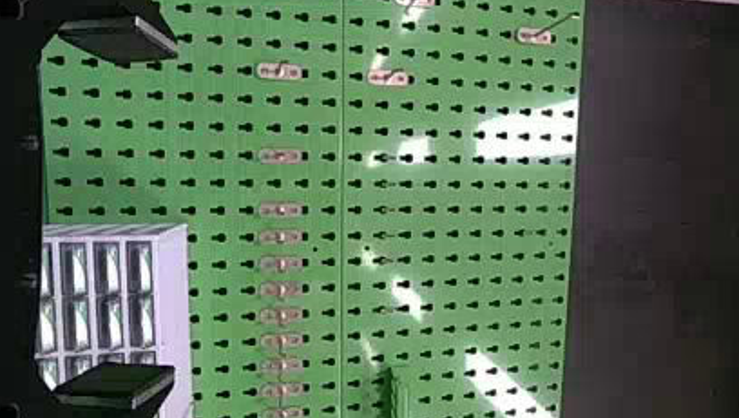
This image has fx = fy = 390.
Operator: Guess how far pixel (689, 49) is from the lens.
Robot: 36.0 in
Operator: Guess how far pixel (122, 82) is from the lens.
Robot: 25.8 in
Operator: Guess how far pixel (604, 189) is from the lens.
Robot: 36.1 in
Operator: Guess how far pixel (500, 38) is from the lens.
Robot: 30.3 in
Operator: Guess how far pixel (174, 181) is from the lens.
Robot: 26.9 in
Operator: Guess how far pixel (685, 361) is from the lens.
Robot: 40.1 in
